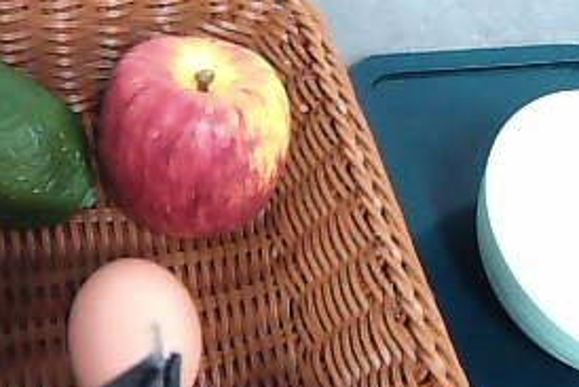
- If you swept your gaze across the photo from one side edge to the other, which edge, right or left, should you start from to reach the red-yellow apple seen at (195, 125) as early as possible?
= left
- To tow the red-yellow apple further from the centre of the photo, which side of it should the rope be tied to, right or left?
= left
